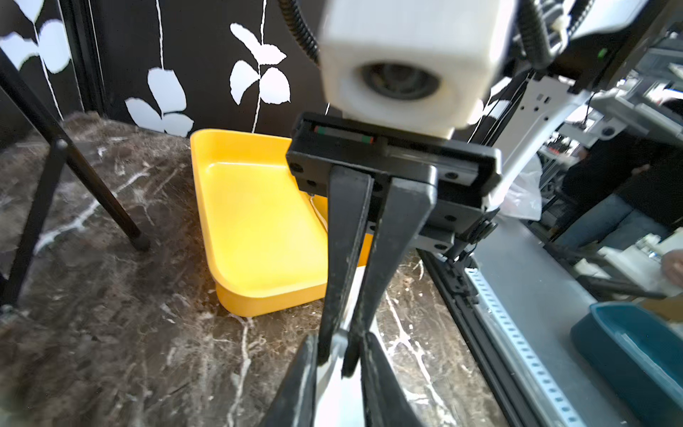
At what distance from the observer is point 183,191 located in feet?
1.38

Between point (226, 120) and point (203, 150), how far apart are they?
0.19 meters

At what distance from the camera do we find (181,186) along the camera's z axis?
42.7 cm

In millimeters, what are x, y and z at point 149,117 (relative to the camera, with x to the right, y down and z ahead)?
(-453, -205, 582)

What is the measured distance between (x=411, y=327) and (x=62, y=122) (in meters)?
0.71

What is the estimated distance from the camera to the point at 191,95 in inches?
22.41

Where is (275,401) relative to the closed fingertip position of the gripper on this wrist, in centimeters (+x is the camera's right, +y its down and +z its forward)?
(-1.6, -0.1, -3.1)

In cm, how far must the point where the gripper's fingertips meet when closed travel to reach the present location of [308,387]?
2.4

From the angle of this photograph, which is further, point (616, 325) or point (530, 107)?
point (616, 325)

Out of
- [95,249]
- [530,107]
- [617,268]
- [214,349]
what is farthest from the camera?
[617,268]

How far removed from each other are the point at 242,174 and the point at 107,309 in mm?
308

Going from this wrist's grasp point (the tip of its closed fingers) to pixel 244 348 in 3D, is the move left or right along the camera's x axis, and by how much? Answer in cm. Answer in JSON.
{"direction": "left", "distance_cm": 10.4}

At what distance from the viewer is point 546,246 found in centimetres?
75.6

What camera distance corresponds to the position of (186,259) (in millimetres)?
327

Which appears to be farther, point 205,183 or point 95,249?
point 205,183

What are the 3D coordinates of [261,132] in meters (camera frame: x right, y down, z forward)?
(-0.199, -0.186, 0.643)

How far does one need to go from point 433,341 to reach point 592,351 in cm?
32.2

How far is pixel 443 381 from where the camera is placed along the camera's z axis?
0.32m

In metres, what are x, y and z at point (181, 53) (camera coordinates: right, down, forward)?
(-0.335, -0.313, 0.520)

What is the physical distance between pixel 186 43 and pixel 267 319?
557mm

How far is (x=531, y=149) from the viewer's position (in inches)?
13.58

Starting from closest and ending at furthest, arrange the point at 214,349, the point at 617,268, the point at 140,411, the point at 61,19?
the point at 140,411 < the point at 214,349 < the point at 61,19 < the point at 617,268

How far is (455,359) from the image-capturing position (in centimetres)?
35.5

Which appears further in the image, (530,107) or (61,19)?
(61,19)

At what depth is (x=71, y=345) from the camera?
0.736ft

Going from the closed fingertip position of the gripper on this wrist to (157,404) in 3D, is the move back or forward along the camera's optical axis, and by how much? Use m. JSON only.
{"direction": "forward", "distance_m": 0.120}

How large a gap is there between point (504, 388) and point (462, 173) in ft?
1.33
